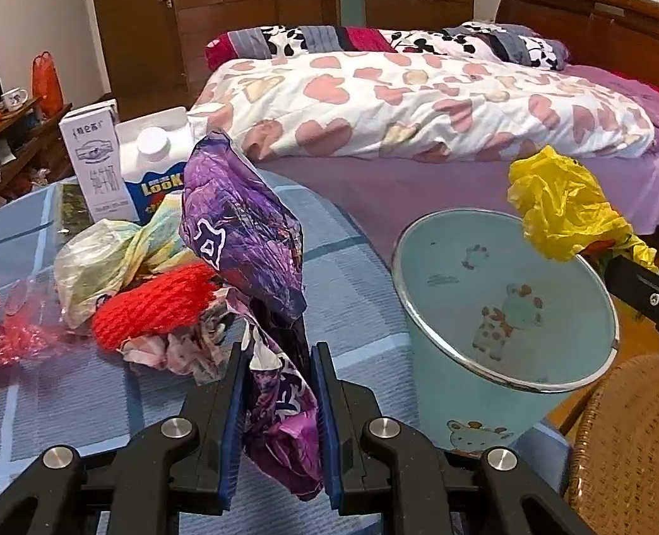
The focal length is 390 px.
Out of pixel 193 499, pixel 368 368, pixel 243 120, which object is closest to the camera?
pixel 193 499

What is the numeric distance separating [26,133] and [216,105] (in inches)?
54.37

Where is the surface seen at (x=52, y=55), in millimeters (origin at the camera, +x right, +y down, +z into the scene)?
(-2109, -1685, 2135)

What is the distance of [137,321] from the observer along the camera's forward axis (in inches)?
8.43

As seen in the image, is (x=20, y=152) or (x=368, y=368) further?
(x=20, y=152)

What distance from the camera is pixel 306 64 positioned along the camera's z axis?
1221 millimetres

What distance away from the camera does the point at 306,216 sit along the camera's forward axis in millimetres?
356

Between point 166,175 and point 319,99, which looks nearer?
point 166,175

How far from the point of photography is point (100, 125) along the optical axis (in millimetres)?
300

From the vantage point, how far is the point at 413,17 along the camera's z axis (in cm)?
294.0

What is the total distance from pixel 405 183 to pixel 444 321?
477mm

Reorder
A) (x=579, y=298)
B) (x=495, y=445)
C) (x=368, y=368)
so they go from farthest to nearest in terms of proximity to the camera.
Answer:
(x=579, y=298) → (x=495, y=445) → (x=368, y=368)

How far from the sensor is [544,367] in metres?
0.375

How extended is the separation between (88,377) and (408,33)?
6.156 feet

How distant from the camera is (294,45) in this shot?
1.457 metres

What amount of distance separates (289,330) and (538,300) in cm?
37.0

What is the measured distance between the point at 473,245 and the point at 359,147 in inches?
18.17

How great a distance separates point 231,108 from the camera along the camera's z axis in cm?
79.1

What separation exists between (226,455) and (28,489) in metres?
0.041

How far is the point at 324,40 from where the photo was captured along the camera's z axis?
1.480 meters

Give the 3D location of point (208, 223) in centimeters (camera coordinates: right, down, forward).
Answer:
(-4.3, -1.6, 13.5)

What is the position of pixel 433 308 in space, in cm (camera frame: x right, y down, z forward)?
(12.3, 4.7, 44.4)

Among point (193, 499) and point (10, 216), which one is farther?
point (10, 216)
